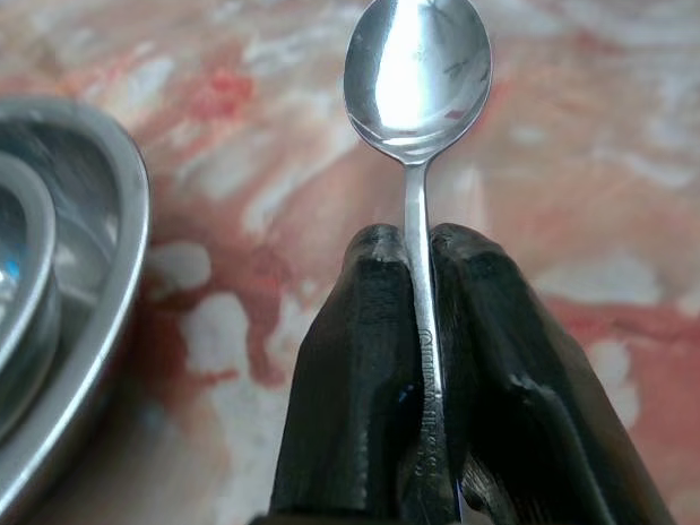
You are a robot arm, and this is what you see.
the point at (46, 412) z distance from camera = 87 millimetres
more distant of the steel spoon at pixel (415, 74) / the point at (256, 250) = the point at (256, 250)
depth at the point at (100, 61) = 270 millimetres
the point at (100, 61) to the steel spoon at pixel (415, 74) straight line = 233 millimetres
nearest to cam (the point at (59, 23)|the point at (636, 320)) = the point at (636, 320)
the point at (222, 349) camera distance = 131 millimetres
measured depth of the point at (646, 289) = 121 millimetres
